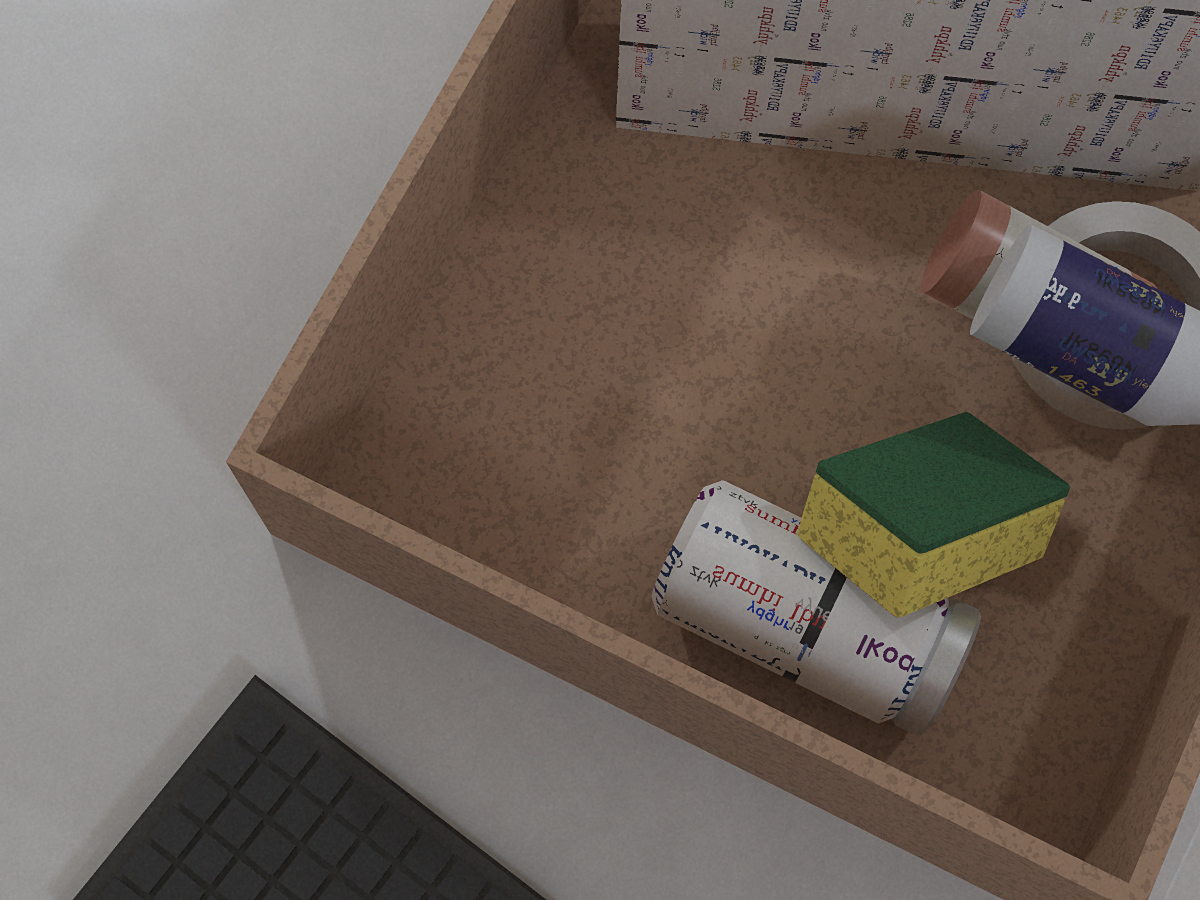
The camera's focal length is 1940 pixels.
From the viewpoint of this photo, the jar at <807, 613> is 82 centimetres away.
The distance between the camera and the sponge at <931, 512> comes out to 80 centimetres.
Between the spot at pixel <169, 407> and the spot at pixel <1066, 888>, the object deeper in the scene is the spot at pixel <169, 407>.
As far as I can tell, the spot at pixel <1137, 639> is 89 centimetres from the camera.
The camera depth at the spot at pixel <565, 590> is 89 centimetres.
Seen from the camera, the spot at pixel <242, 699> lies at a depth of 87 centimetres.
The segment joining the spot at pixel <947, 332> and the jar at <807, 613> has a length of 18 centimetres.
